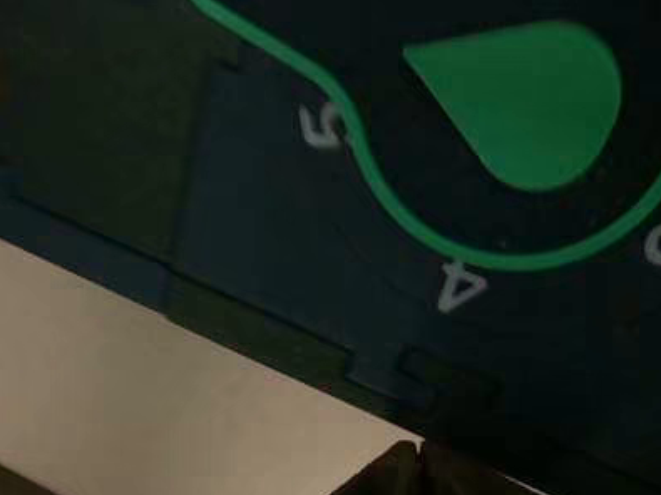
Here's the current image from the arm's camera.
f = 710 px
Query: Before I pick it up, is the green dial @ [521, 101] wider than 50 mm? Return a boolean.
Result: false
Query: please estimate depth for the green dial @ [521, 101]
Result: ~0.082 m
